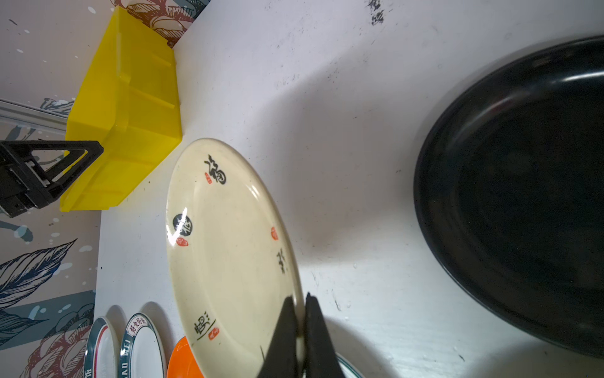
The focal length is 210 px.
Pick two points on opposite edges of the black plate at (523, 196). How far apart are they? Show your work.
Real span: about 14.2 cm
Edge pixels: (508, 63), (508, 323)
Span in pixels = 323 - 63 = 260 px
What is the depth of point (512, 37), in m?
0.143
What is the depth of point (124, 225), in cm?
50.6
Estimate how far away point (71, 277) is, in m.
0.592
